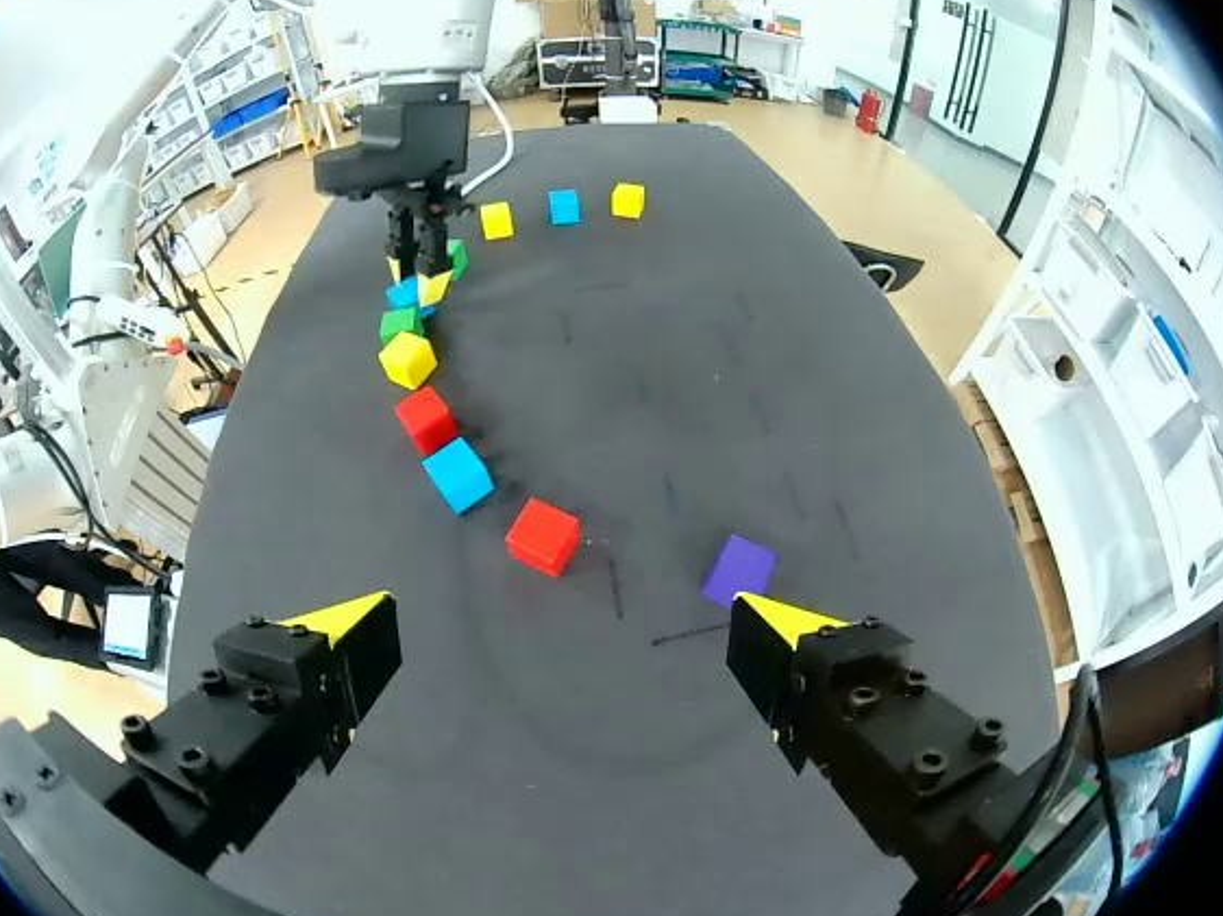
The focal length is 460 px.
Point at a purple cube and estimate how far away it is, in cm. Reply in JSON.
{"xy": [743, 568], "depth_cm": 22.9}
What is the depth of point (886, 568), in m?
0.249
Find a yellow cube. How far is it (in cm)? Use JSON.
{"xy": [408, 357], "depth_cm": 32.5}
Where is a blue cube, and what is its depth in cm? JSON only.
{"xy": [462, 477], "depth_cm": 26.9}
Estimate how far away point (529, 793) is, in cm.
19.1
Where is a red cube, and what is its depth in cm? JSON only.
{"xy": [545, 536], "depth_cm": 24.6}
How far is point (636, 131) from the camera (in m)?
0.651
